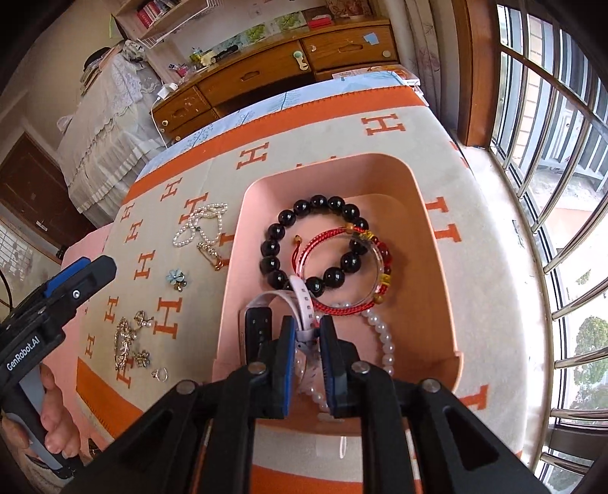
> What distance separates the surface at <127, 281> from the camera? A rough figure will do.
Maybe 280 mm.
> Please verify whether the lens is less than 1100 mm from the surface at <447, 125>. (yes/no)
yes
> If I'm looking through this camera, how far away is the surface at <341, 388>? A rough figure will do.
71 mm from the camera.
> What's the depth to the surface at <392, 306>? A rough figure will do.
Close to 145 mm.
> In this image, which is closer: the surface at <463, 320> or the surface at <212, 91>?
Pretty sure it's the surface at <463, 320>.
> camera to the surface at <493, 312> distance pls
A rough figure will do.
Depth: 117 mm.
